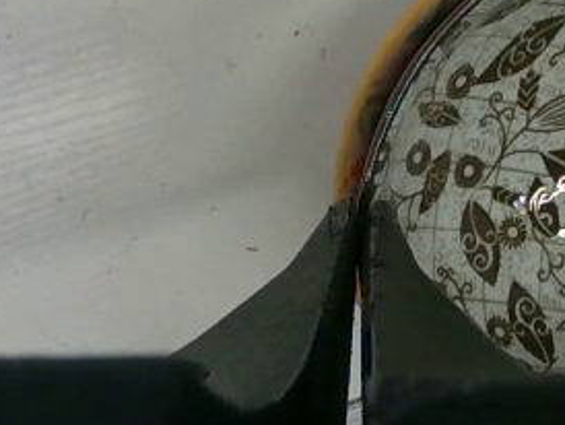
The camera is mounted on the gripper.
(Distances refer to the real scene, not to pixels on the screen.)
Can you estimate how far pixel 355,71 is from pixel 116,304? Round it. Around 9 centimeters.
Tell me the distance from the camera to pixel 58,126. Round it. Its depth is about 21 centimeters.
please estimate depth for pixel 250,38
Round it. The depth is 20 centimeters.
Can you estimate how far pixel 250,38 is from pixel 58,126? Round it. 5 centimeters or so.
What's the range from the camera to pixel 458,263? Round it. I'd say 20 centimeters.
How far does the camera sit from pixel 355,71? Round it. Estimated at 21 centimeters.
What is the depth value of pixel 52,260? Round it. The camera is 23 centimeters from pixel 52,260.
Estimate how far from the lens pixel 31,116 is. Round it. It's roughly 21 centimeters from the lens.
